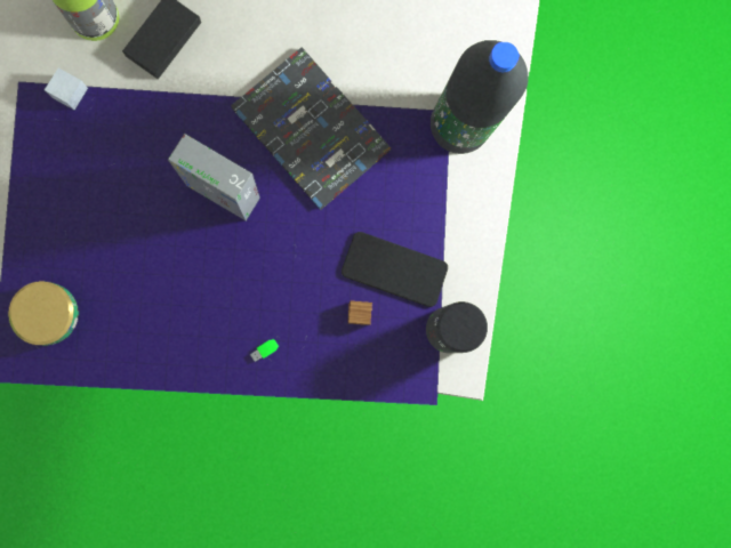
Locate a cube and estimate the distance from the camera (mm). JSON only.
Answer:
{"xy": [66, 88], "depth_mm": 1286}

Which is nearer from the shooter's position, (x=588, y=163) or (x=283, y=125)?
(x=283, y=125)

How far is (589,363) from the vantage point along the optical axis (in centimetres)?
227.0

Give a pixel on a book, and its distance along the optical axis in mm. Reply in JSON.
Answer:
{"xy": [311, 128], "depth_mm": 1325}

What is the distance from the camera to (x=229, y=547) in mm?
2184

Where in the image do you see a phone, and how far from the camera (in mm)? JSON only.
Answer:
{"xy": [394, 268], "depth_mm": 1319}

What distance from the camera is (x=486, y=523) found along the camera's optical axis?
2223 mm

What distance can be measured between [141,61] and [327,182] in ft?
1.005

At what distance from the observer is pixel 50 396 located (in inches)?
86.22

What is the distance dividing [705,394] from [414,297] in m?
1.250

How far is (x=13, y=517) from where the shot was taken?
216.2cm

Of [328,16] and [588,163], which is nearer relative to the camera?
[328,16]

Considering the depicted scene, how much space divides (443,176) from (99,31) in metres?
0.518

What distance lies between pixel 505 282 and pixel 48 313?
49.98 inches

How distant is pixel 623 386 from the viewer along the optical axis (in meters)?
2.270

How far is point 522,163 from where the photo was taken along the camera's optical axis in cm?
230.4

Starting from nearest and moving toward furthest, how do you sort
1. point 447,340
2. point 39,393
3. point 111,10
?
point 447,340
point 111,10
point 39,393

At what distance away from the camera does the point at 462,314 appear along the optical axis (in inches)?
47.41

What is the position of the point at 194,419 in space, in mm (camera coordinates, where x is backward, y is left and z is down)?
(-2205, 399, 340)

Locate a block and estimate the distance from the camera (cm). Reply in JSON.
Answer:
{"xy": [360, 313], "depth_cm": 128.9}

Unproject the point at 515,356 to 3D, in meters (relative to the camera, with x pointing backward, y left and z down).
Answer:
(-2.261, -0.360, 0.198)
